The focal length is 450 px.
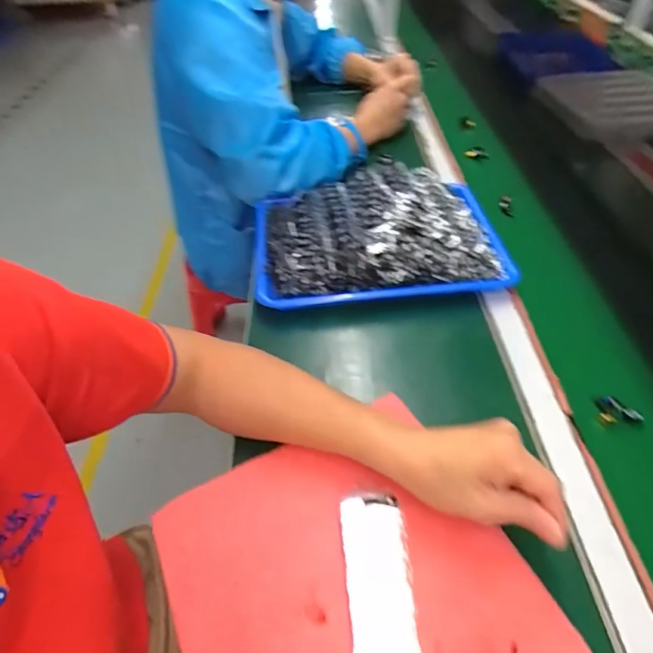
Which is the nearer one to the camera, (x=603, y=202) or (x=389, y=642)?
(x=389, y=642)

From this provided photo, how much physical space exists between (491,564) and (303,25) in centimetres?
112.9

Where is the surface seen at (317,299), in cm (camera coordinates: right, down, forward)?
(-1.2, -3.3, 55.5)

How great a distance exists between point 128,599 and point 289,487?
181 millimetres

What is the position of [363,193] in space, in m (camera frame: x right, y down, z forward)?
(0.051, -0.182, 0.617)

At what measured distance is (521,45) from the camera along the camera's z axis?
1332 millimetres

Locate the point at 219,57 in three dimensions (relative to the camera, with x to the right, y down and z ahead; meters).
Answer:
(-0.162, -0.409, 0.682)

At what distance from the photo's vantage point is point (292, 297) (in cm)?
57.1

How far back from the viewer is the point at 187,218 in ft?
3.18

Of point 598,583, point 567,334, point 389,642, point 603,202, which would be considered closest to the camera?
point 389,642

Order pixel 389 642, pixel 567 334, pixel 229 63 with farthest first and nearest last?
pixel 567 334 > pixel 229 63 > pixel 389 642

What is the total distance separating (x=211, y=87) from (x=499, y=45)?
111.0cm

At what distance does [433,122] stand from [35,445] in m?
0.93

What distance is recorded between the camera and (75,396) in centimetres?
32.1

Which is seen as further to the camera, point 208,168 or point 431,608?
point 208,168

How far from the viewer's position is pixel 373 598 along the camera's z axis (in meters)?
0.34

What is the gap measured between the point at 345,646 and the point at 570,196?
1761 millimetres

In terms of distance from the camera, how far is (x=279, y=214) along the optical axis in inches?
26.27

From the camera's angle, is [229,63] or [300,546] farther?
[229,63]

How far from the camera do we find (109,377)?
1.113ft

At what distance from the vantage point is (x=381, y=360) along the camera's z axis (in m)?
0.52

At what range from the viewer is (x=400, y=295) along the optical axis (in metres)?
0.56

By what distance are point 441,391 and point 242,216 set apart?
0.57 meters
